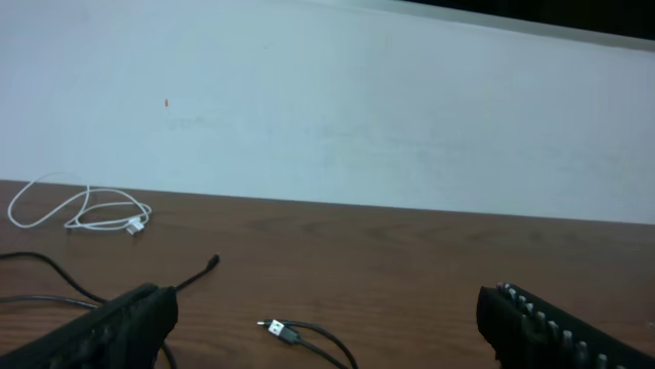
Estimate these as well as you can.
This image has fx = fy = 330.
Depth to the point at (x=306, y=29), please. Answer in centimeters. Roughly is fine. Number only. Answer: 54
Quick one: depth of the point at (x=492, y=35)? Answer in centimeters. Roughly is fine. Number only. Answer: 58
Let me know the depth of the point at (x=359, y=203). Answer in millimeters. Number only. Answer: 673
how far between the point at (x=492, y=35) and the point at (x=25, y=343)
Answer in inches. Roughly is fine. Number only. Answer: 30
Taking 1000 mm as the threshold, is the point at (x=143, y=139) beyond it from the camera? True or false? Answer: False
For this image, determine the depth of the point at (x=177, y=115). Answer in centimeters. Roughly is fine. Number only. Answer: 57
